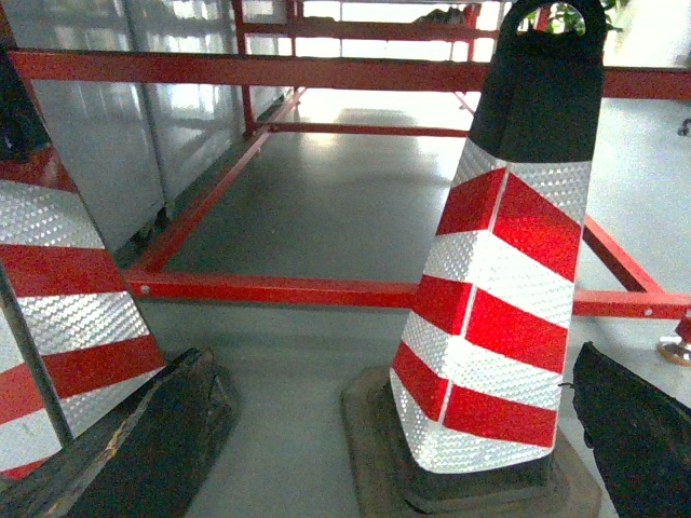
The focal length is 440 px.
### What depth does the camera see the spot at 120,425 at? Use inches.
2.8 inches.

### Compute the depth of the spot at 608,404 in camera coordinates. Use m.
0.089 metres.

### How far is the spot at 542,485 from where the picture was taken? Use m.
0.629 metres.

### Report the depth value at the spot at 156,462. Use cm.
7.6 centimetres.

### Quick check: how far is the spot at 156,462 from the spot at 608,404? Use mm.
88 millimetres.

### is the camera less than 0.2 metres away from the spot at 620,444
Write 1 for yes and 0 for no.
1

